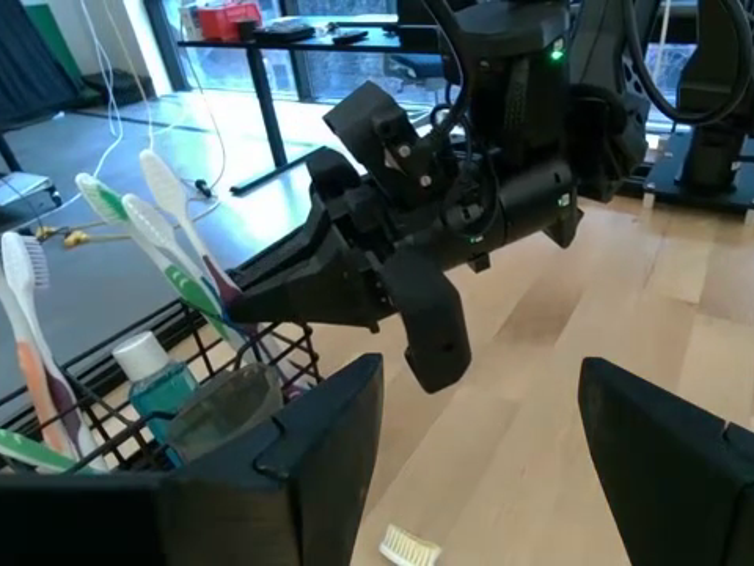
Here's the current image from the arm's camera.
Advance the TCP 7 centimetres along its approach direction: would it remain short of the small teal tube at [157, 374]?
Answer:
yes
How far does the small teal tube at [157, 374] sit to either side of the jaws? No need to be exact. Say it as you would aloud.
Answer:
left seventeen centimetres
